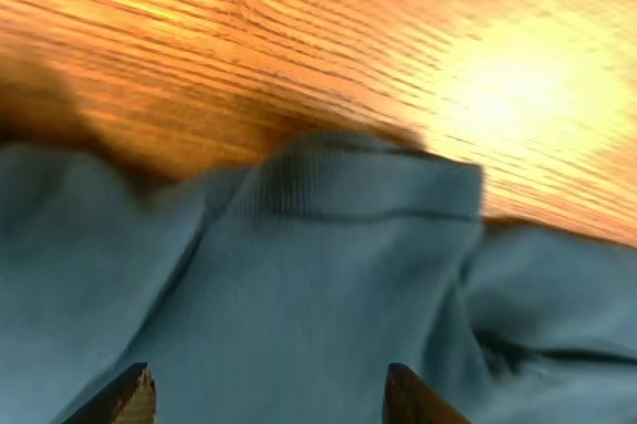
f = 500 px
Query: Depth of the sleeve at (617,332) from the viewer (millimetres)? Roughly is fine. Don't use digits.
Result: Two hundred fifty millimetres
Query: which way to nudge the arm for the sleeve at (617,332), left or right
Result: Right
